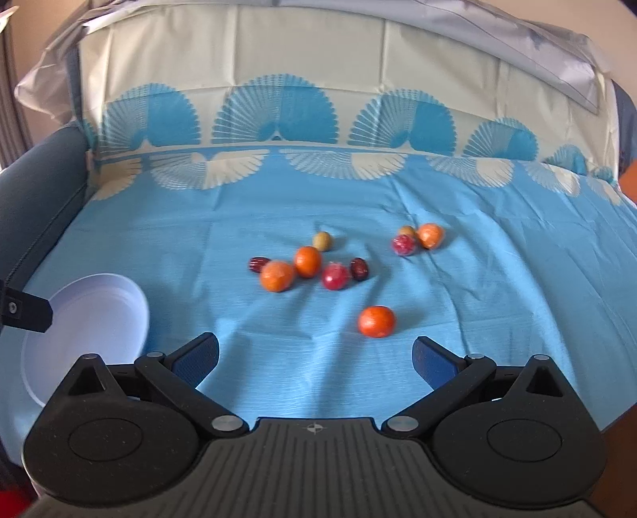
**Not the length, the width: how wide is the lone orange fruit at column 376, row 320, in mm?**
38 millimeters

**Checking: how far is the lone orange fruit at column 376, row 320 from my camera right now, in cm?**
27.9 centimeters

